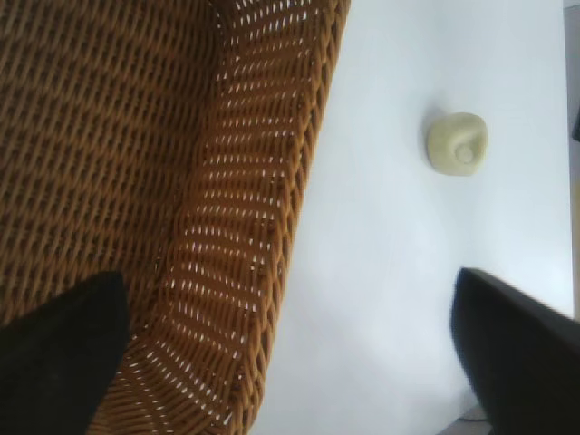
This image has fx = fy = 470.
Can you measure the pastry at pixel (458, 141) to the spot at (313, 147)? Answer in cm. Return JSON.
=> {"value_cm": 24.0}
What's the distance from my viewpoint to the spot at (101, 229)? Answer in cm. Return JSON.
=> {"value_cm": 26.8}
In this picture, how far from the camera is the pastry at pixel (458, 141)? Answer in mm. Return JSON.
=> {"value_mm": 444}
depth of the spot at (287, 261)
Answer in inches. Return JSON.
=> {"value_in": 9.6}
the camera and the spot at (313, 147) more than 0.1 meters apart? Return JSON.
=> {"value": true}
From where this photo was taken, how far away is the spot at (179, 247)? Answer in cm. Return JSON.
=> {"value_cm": 28.8}
